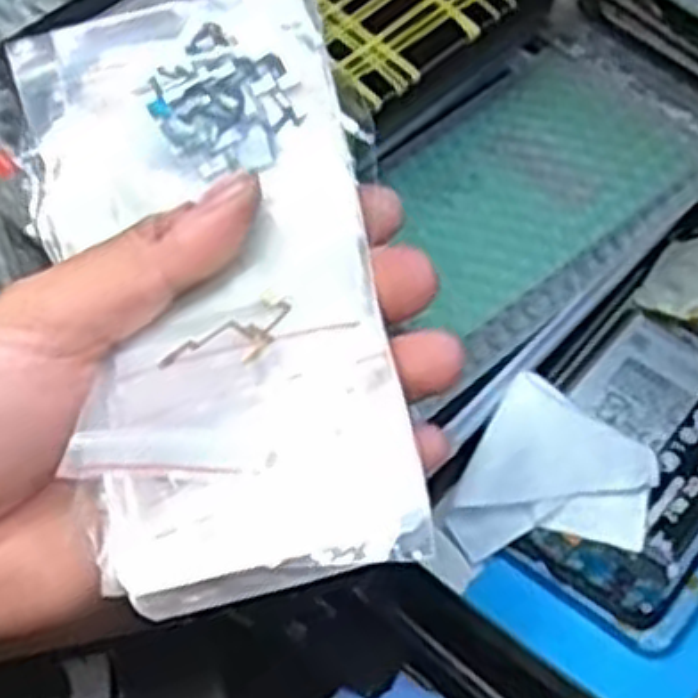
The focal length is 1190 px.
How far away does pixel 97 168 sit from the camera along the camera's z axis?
0.30 meters

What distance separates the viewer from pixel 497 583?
0.38 metres

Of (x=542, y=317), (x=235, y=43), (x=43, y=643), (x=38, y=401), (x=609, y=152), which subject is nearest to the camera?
(x=38, y=401)

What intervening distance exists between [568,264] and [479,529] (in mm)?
92

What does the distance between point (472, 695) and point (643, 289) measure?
0.516 feet

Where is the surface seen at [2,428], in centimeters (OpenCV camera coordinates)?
(-7.9, 1.8, 26.4)

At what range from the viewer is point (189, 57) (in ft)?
0.98

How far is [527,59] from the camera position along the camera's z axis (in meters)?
0.46

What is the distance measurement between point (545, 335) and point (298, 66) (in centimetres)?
13.5

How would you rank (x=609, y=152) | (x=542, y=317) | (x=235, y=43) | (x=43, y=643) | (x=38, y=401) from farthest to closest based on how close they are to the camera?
1. (x=609, y=152)
2. (x=542, y=317)
3. (x=43, y=643)
4. (x=235, y=43)
5. (x=38, y=401)

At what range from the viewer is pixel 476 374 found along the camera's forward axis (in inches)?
14.62

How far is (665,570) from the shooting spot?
1.233 ft

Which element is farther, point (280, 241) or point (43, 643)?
point (43, 643)

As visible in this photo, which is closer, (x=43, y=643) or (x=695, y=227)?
(x=43, y=643)

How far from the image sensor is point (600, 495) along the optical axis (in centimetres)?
38.2

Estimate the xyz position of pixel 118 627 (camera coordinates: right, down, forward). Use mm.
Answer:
(-70, 84, 353)

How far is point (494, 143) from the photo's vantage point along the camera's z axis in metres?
0.43

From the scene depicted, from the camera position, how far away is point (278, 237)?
0.952ft

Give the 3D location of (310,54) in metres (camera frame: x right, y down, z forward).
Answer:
(-0.010, -0.074, 0.302)

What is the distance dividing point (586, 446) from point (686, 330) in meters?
0.07

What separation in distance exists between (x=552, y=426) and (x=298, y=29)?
155 millimetres

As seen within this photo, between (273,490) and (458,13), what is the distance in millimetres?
203

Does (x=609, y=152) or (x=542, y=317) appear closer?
(x=542, y=317)
